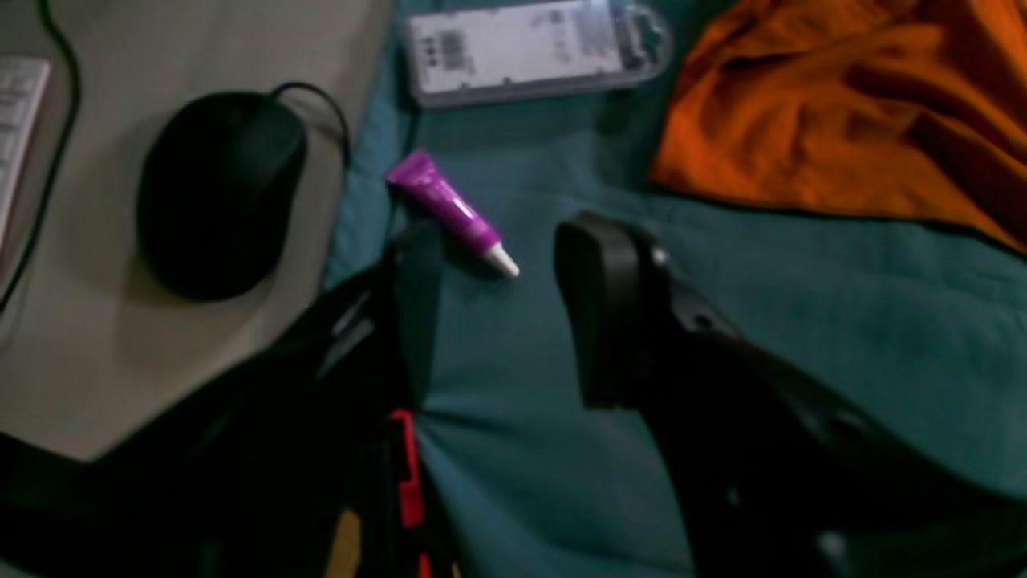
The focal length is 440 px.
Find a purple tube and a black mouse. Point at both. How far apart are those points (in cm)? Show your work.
Purple tube: pixel (453, 212), depth ≈ 21.8 cm
Black mouse: pixel (217, 193), depth ≈ 19.1 cm
Offset in the image plane ≈ 10.0 cm
Depth offset = 21.8 − 19.1 = 2.7 cm
Straight-line distance = √(offset in the image plane² + depth offset²) = √(10.0² + 2.7²) = 10.4 cm
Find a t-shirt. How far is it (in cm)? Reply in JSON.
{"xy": [850, 113], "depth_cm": 24.8}
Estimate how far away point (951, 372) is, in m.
0.233
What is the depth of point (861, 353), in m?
0.232
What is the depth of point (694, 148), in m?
0.234
